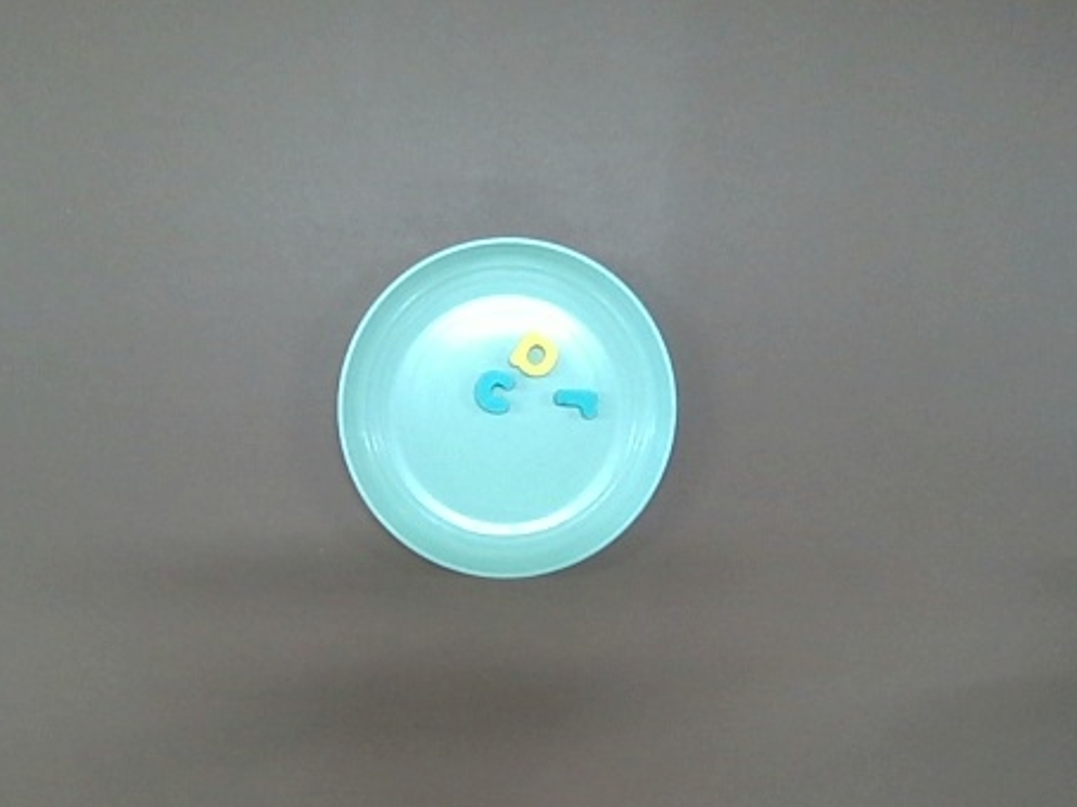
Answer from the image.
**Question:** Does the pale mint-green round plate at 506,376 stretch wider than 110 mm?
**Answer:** Yes.

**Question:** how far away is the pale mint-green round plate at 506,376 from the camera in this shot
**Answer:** The pale mint-green round plate at 506,376 sits about 21.5 in away.

